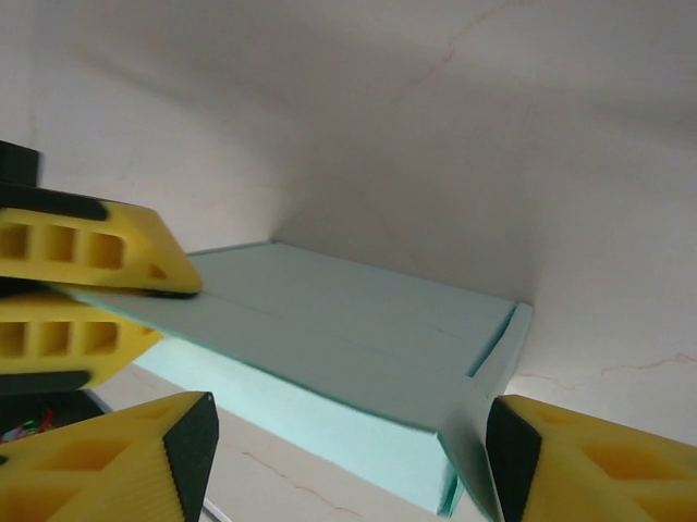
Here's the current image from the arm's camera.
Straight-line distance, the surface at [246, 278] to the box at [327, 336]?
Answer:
6.1 centimeters
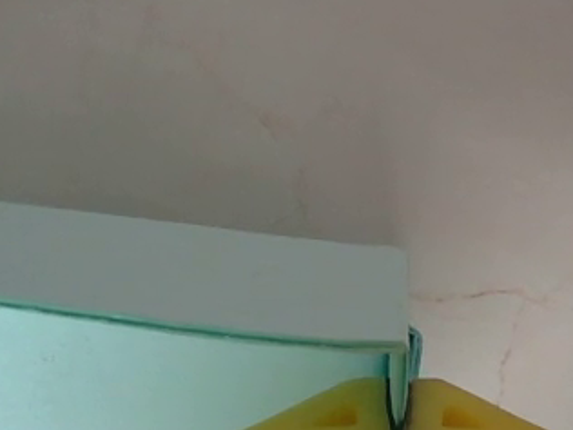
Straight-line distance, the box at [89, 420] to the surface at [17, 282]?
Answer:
3.6 centimeters
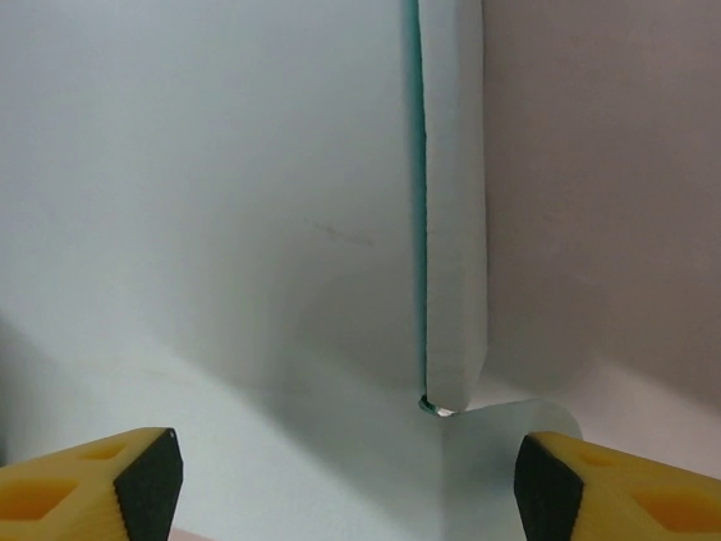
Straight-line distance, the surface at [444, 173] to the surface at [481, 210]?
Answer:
2.0 centimeters
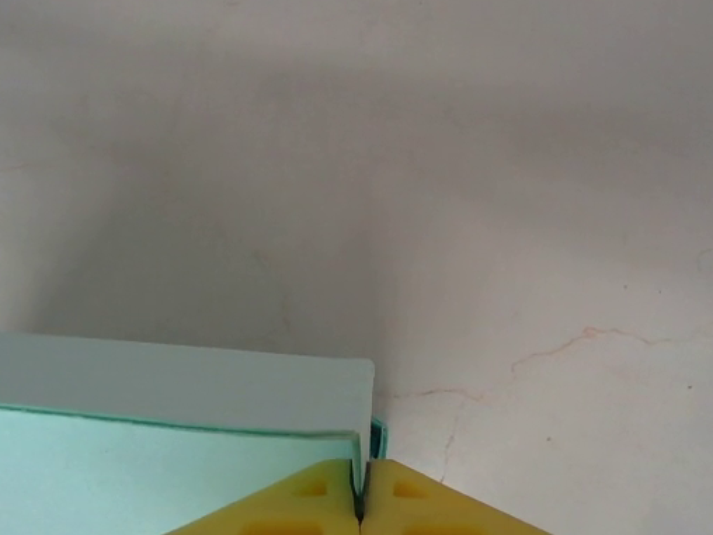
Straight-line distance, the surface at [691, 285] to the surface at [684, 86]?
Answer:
6.6 centimeters
